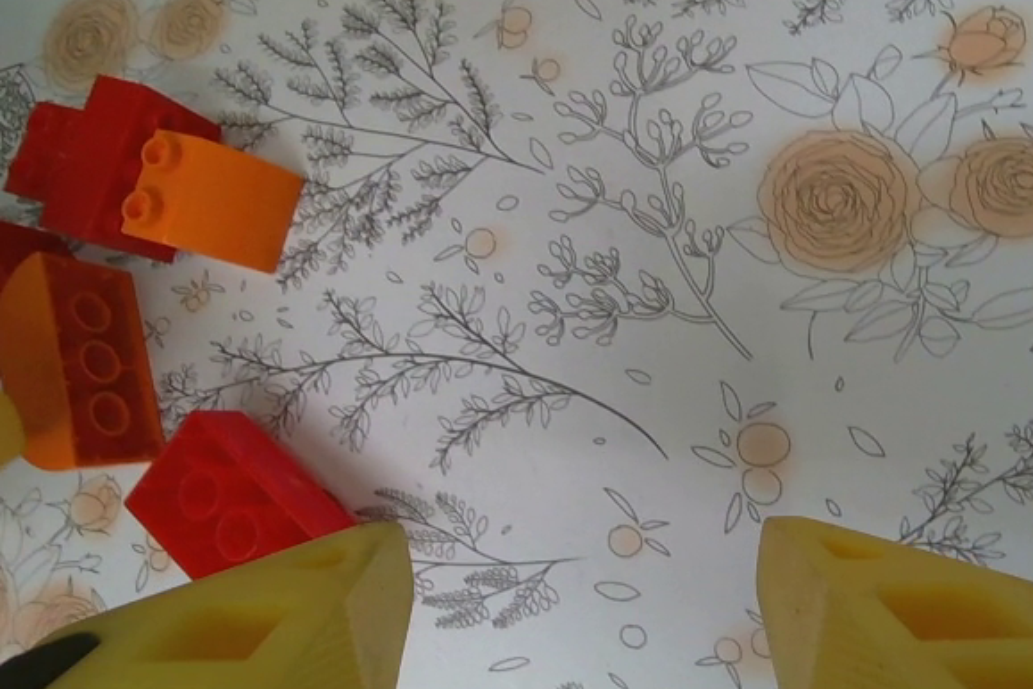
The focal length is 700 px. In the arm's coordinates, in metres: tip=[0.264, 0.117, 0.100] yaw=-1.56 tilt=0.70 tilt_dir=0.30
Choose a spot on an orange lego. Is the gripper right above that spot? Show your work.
Orange lego: pixel (214, 199)
Where the gripper would land: (662, 502)
Offset right in the image ≈ -0.119 m
Offset up in the image ≈ 0.083 m
Image right, in the arm's axes = (cos(yaw), sin(yaw)) = (cos(-1.56), sin(-1.56)) = (0.011, -1.000)
Image up, in the arm's axes = (-sin(yaw), cos(yaw)) = (1.000, 0.011)
Move = offset right × image right + offset up × image up = -0.119 × (0.011, -1.000) + 0.083 × (1.000, 0.011) = (0.082, 0.120) m
Target = tip + move = (0.264, 0.117) + (0.082, 0.120) = (0.346, 0.237) m
Length of the move = √(0.082² + 0.120²) = 0.145 m
Lined up (within 0.02 m)? 0.145 ≥ 0.02, so no
